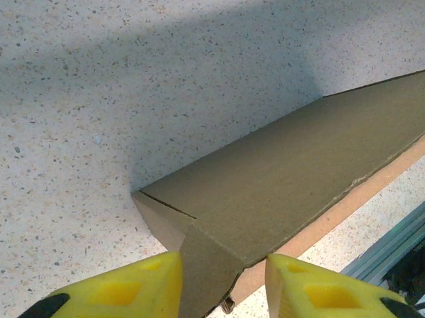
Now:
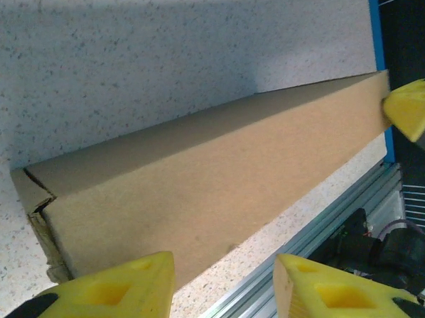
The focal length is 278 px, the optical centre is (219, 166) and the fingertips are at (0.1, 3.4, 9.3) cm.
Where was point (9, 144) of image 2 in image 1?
[109, 172]
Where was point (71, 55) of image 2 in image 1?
[150, 95]
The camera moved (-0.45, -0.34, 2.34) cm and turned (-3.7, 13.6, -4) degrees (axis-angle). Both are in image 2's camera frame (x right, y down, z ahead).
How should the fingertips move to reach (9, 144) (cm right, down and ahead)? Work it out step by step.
Same point in image 1: (109, 172)
Lens distortion: small, but the shift is too small to rely on once the turn is undone
Depth ≈ 20.9 cm
Right of the camera ≈ -16.0 cm
Down from the camera ≈ -1.7 cm
Offset = (right, down, depth) − fingertips = (-16.0, -1.7, 20.9) − (0.1, 3.4, 9.3) = (-16.1, -5.1, 11.6) cm
Would the fingertips close on that exact spot? no
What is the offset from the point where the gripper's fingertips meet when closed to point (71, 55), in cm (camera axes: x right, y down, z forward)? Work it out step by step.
Same point in image 1: (150, 95)
Lens distortion: small
Without the rotation = (150, 95) rotated by (3.7, -13.6, 4) degrees = (78, 60)
Shift in x = 78 − 71 = 7 px, too small to triangulate
Depth ≈ 23.2 cm
Right of the camera ≈ -12.5 cm
Down from the camera ≈ -9.4 cm
Offset = (right, down, depth) − fingertips = (-12.5, -9.4, 23.2) − (0.1, 3.4, 9.3) = (-12.6, -12.8, 13.9) cm
Would the fingertips close on that exact spot? no
